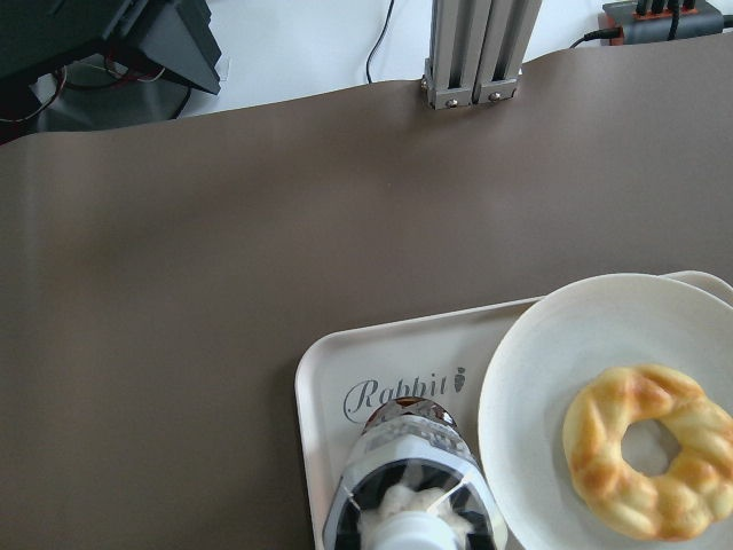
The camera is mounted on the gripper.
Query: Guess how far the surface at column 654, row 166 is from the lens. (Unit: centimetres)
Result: 39.2
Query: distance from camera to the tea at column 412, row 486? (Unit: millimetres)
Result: 208
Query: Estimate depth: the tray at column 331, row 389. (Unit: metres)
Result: 0.372
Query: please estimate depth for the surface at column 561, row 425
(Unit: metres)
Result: 0.350
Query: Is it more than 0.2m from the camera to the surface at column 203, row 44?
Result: Yes
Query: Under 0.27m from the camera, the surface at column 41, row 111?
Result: No
